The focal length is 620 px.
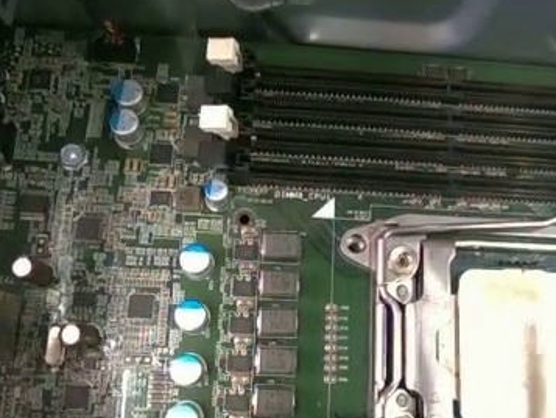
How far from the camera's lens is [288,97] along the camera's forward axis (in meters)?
0.188

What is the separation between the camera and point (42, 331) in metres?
0.172

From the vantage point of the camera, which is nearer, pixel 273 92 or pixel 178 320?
pixel 178 320

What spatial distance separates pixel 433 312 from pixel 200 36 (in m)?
0.110

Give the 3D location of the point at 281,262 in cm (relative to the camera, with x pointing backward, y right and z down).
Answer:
(-17.5, 0.1, 1.5)

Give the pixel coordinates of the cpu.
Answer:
[524, 345]

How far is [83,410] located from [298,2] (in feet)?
0.423

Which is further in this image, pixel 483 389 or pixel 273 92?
pixel 273 92

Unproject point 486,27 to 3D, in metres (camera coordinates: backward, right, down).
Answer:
(-0.183, 0.063, -0.055)

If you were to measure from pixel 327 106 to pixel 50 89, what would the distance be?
3.26 inches

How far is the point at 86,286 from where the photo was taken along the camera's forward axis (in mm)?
175

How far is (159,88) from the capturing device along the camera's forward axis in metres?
0.190

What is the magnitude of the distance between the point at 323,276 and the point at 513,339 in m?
0.056

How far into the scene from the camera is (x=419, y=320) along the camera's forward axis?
0.169 metres

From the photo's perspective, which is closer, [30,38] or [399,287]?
[399,287]

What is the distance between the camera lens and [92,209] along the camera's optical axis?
0.181 m

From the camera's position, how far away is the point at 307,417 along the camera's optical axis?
6.60 inches

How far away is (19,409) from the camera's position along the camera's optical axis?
0.547ft
